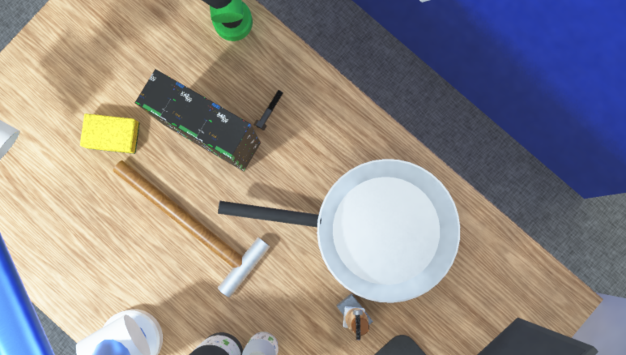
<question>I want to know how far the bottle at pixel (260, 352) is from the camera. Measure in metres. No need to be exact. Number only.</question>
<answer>1.1</answer>
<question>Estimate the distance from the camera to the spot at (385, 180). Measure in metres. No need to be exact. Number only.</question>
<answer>1.3</answer>
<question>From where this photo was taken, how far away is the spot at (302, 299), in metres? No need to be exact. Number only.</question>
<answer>1.3</answer>
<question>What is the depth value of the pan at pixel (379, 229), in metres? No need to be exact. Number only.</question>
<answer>1.3</answer>
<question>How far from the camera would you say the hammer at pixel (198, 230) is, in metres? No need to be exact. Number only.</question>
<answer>1.3</answer>
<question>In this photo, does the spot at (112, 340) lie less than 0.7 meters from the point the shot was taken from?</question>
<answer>No</answer>
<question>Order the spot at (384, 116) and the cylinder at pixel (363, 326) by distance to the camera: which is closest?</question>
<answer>cylinder at pixel (363, 326)</answer>
